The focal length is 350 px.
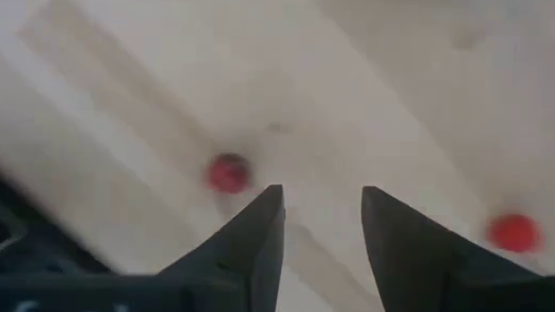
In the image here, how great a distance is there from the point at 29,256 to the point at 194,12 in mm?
158

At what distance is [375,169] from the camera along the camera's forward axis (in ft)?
0.683

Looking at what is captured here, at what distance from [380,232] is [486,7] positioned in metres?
0.178

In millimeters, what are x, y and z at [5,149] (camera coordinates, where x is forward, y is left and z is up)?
(193, 145, 4)

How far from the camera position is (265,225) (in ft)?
0.251

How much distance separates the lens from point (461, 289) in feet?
0.181

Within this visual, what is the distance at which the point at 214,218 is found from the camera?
207 millimetres

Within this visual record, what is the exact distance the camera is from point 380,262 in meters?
0.090

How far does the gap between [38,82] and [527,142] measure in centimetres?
28.7

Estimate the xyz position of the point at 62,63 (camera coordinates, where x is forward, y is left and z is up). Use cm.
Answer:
(18.6, 11.3, 4.9)

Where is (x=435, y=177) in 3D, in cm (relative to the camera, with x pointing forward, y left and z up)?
(21.2, -9.8, -1.3)

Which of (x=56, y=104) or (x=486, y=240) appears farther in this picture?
(x=486, y=240)

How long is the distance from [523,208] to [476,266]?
206 millimetres

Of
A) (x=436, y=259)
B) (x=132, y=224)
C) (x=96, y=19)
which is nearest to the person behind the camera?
(x=436, y=259)

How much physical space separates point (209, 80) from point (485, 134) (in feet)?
0.557

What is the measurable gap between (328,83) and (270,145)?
4.9 cm

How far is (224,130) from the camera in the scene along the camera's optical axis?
0.198 meters

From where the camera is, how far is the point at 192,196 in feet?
0.669

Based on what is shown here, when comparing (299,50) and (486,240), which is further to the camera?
(486,240)

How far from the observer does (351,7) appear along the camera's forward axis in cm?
18.9

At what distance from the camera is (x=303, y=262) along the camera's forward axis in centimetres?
21.6

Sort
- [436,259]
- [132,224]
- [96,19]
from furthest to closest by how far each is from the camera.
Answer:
[132,224] > [96,19] > [436,259]
